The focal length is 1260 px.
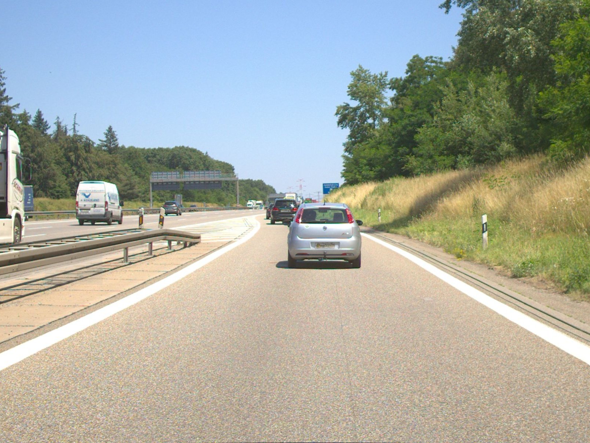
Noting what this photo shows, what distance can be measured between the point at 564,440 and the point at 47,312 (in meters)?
10.1

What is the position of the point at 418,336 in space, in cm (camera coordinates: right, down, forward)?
(137, 127, 1406)

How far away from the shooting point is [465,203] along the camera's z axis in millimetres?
53180

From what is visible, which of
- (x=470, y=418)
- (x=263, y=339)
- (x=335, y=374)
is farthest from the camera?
(x=263, y=339)

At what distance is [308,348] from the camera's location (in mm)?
13108

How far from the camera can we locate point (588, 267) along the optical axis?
21.4m

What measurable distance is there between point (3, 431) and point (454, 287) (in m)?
14.5

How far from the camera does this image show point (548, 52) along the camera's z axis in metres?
60.6

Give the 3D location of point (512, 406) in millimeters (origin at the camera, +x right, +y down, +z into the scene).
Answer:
(1607, 1358, 9326)

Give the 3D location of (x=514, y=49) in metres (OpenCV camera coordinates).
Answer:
(10.67, -8.28, 61.14)

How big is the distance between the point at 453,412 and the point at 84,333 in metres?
6.40

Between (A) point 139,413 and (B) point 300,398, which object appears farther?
(B) point 300,398

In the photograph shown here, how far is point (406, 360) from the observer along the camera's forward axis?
39.2 feet

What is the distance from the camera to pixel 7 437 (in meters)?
8.07

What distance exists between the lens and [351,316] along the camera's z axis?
1663cm

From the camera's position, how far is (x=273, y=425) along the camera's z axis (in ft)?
27.7

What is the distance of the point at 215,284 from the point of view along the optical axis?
22.5 metres

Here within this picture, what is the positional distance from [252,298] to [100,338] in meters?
5.92

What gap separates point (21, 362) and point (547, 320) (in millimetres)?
7443

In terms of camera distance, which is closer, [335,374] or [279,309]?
[335,374]

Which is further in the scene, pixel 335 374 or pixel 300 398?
pixel 335 374

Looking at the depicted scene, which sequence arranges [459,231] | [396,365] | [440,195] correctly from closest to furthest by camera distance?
[396,365], [459,231], [440,195]

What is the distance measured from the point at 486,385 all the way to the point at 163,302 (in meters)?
9.05
